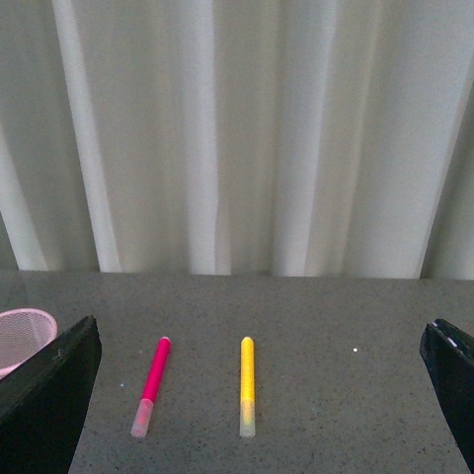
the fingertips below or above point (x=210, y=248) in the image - Below.
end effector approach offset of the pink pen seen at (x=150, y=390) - 21.7 cm.
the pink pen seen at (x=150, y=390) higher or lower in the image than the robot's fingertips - Lower.
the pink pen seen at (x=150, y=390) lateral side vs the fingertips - Left.
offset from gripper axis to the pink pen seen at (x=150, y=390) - Left: 8.8 cm; down: 28.9 cm.
